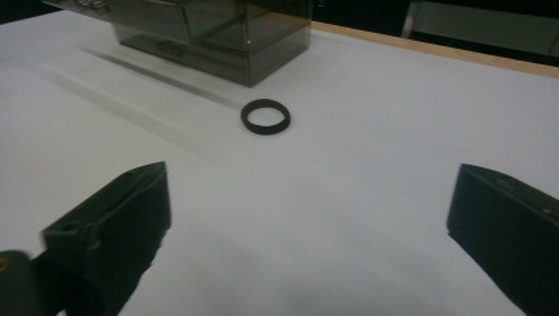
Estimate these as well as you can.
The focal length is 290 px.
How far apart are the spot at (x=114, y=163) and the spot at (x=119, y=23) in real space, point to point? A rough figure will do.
I get 13cm.
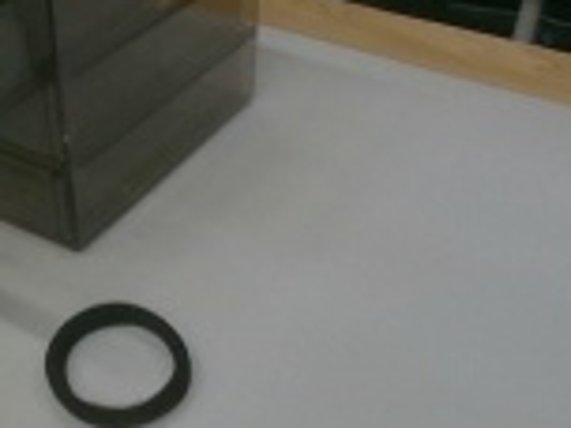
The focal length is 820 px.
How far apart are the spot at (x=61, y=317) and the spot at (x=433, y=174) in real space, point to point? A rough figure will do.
I get 17cm.
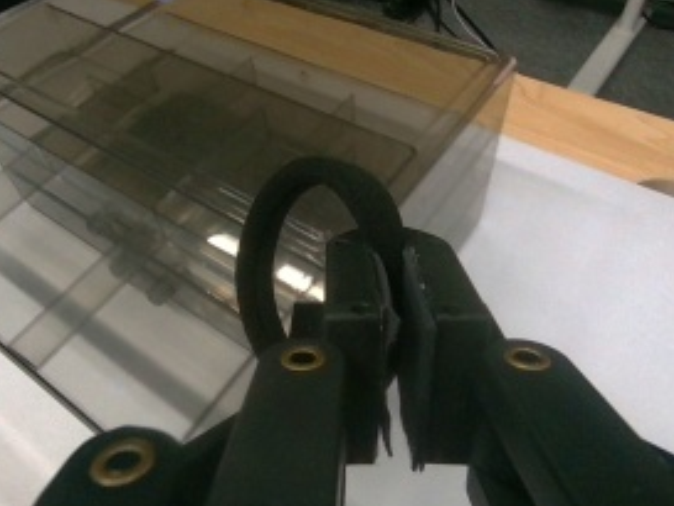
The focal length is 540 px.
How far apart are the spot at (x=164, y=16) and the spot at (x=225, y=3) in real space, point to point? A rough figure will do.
I get 4cm.
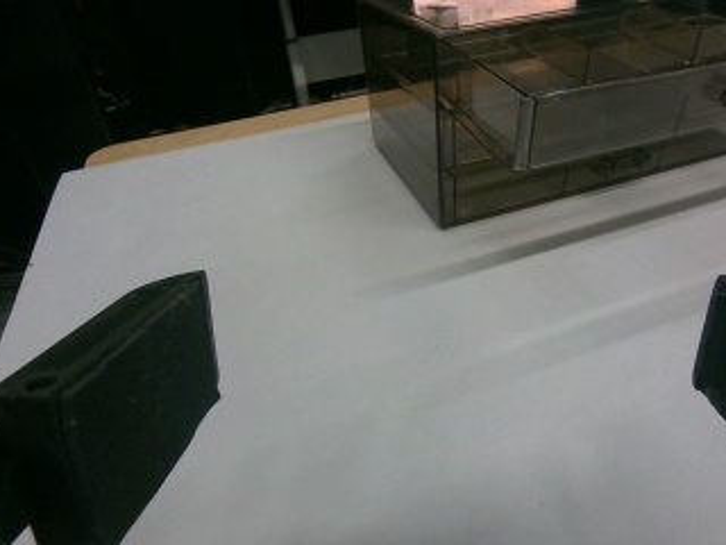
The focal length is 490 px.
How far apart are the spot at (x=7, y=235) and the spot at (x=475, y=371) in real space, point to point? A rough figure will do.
I get 163cm.
